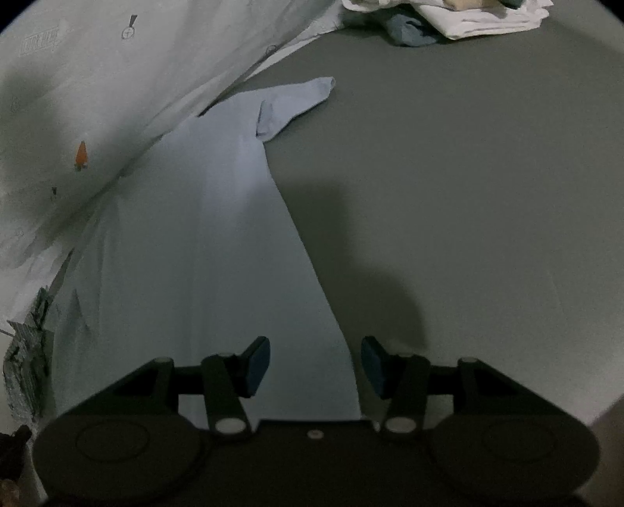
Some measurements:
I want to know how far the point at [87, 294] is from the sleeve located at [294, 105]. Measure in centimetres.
46.1
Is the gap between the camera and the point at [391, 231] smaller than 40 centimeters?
yes
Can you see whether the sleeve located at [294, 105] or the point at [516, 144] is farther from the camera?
sleeve located at [294, 105]
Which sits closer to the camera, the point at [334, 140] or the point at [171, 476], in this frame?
point at [171, 476]
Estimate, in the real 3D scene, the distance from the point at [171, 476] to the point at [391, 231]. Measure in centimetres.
19.1
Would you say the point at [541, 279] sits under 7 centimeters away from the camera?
no
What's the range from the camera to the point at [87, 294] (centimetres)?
39.2
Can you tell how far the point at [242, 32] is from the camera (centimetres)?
42.2
